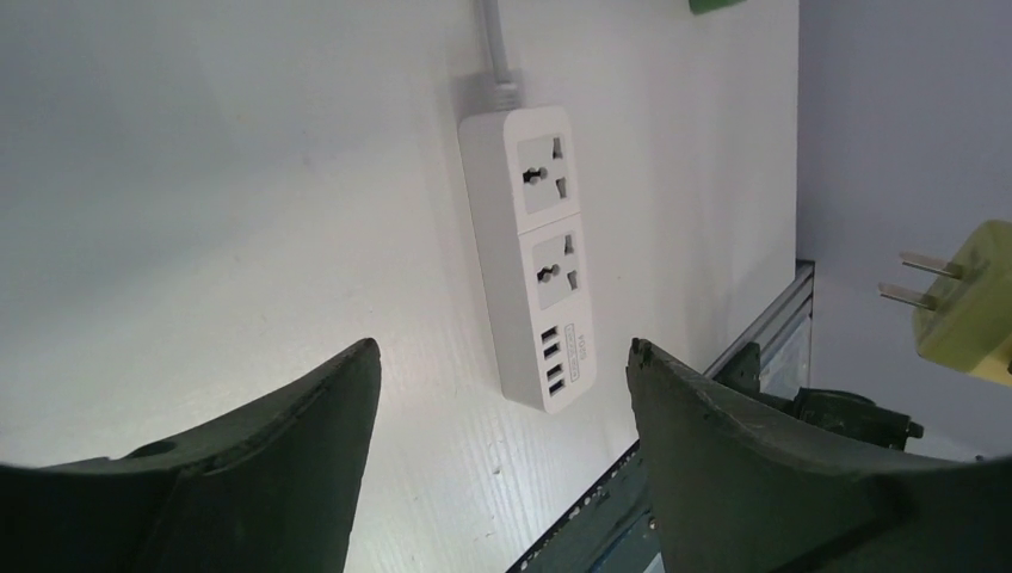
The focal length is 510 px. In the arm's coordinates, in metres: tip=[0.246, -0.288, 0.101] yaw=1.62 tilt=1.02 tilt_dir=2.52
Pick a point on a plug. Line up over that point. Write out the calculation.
Plug: at (964, 307)
Where the gripper would land: (342, 308)
Gap right in the picture: about 0.086 m
Gap up in the picture: about 0.013 m
Picture right, in the arm's axes = (cos(yaw), sin(yaw)) = (cos(1.62), sin(1.62)) = (-0.049, 0.999)
Picture up, in the arm's axes = (-sin(yaw), cos(yaw)) = (-0.999, -0.049)
Move = gap right * picture right + gap up * picture up = 0.086 * (-0.049, 0.999) + 0.013 * (-0.999, -0.049) = (-0.017, 0.085) m
New position = tip + move = (0.246, -0.288) + (-0.017, 0.085) = (0.229, -0.203) m
Distance to move = sqrt((-0.017)^2 + 0.085^2) = 0.087 m
Lined up already (within 0.02 m)? 0.087 >= 0.02, so no
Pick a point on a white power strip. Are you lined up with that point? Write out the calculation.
White power strip: at (514, 142)
Where the gripper would land: (342, 308)
Gap right in the picture: about 0.071 m
Gap up in the picture: about 0.071 m
Picture right, in the arm's axes = (cos(yaw), sin(yaw)) = (cos(1.62), sin(1.62)) = (-0.049, 0.999)
Picture up, in the arm's axes = (-sin(yaw), cos(yaw)) = (-0.999, -0.049)
Move = gap right * picture right + gap up * picture up = 0.071 * (-0.049, 0.999) + 0.071 * (-0.999, -0.049) = (-0.074, 0.067) m
New position = tip + move = (0.246, -0.288) + (-0.074, 0.067) = (0.172, -0.221) m
Distance to move = sqrt((-0.074)^2 + 0.067^2) = 0.100 m
Lined up (within 0.02 m)? 0.100 >= 0.02, so no
